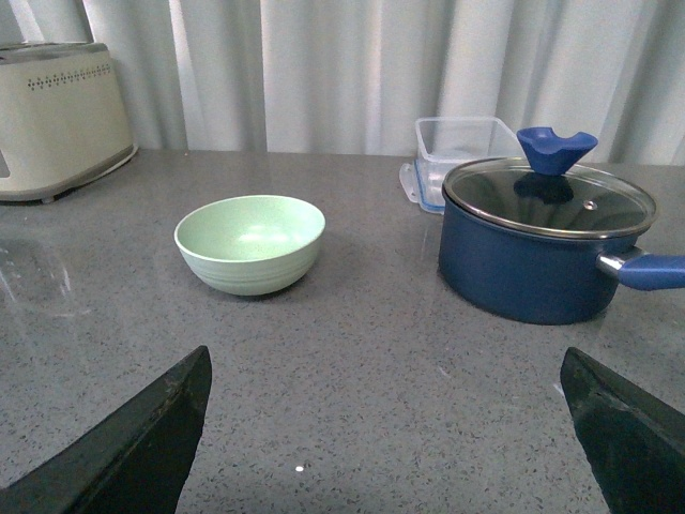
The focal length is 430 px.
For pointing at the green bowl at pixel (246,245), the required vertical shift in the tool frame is down.
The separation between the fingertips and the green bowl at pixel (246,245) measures 14 inches.
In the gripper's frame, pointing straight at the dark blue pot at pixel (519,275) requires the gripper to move down.
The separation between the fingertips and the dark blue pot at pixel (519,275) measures 11 inches.
